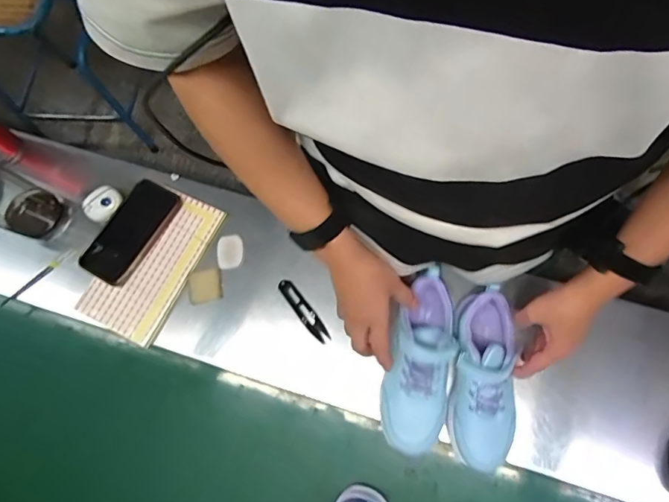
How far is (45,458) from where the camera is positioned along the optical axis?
26.28 inches

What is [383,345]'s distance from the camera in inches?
20.32

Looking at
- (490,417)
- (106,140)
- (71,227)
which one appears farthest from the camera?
(106,140)

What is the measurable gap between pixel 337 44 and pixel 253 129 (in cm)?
20.6

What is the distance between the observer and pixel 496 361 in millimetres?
501

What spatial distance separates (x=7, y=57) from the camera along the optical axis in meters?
1.586

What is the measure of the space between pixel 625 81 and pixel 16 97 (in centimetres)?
190.9

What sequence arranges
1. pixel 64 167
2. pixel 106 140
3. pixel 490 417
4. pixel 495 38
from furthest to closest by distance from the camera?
pixel 106 140
pixel 64 167
pixel 490 417
pixel 495 38

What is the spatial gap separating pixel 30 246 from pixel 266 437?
1.550 ft

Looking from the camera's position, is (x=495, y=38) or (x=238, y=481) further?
(x=238, y=481)

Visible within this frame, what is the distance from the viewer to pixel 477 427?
1.650ft

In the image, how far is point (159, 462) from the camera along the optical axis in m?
0.740

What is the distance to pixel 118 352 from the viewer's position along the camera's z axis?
2.405 feet

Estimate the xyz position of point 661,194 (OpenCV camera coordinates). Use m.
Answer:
(0.286, -0.050, 0.354)

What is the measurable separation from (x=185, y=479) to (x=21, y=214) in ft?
1.542

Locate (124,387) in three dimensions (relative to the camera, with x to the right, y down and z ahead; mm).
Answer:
(-311, 207, 736)

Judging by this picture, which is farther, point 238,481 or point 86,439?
point 238,481

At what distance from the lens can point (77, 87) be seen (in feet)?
6.081

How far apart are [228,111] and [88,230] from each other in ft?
1.434

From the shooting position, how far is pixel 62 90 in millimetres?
1794

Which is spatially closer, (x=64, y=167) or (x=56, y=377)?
(x=56, y=377)

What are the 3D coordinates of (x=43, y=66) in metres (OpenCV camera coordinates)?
(-1.014, -0.659, 1.728)

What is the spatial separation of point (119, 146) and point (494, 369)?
1.572 m
